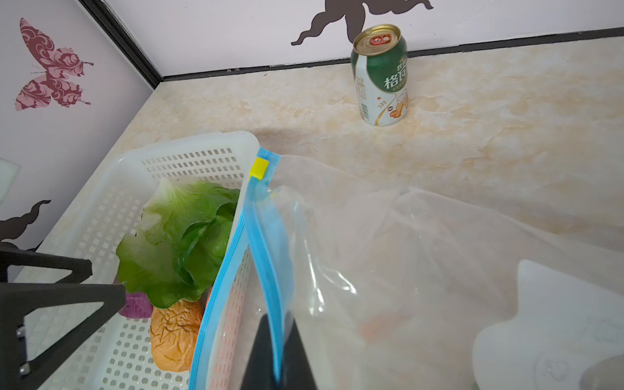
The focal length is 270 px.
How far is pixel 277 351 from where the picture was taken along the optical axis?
0.077 metres

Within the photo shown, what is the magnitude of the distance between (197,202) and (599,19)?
1.877 feet

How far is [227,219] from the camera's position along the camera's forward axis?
288 mm

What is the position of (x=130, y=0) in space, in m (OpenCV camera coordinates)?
(-0.417, -0.419, 0.543)

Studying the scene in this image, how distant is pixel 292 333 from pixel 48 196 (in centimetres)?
75.9

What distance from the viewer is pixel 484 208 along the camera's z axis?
31.6 centimetres

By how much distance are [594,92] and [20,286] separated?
552mm

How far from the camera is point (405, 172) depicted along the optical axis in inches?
14.22

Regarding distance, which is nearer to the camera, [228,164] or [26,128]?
[228,164]

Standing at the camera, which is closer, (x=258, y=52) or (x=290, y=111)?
(x=290, y=111)

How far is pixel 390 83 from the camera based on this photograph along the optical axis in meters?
0.336

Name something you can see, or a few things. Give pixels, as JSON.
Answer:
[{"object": "clear zip-top bag", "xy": [424, 255]}]

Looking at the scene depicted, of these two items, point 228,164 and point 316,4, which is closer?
point 228,164

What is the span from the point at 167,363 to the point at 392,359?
0.220 meters

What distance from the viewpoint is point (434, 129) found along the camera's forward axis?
0.379 m

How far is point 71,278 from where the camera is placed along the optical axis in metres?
0.239

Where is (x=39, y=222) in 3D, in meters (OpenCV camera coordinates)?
(-0.615, 0.059, 0.542)

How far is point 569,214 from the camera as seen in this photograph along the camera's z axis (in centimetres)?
29.5
